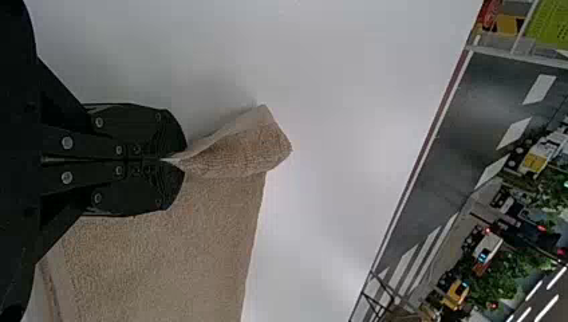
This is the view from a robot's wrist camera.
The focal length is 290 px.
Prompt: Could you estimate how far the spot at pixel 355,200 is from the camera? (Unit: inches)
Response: 17.3 in

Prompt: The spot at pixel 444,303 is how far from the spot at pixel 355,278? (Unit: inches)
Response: 324.2 in

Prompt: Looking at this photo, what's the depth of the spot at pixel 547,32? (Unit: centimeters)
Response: 107.8 cm

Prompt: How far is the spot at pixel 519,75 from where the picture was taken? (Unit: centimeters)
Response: 397.9 cm

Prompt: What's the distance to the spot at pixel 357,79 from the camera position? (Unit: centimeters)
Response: 30.4 cm

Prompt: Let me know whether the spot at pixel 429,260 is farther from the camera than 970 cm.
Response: no

